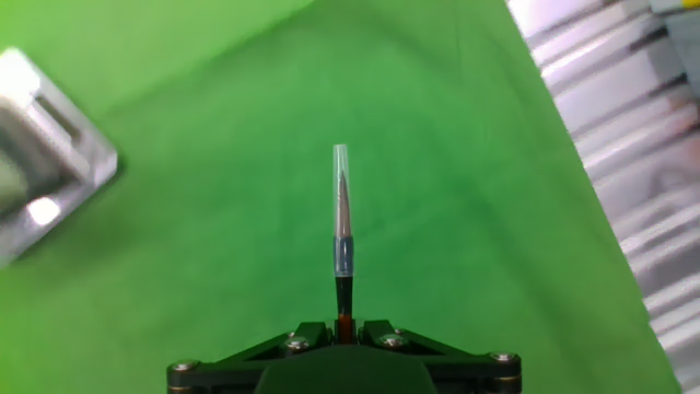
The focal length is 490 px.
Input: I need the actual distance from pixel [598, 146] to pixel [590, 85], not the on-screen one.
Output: 44 mm
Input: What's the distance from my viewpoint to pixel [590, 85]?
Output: 351 mm
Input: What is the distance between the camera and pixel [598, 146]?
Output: 361 mm
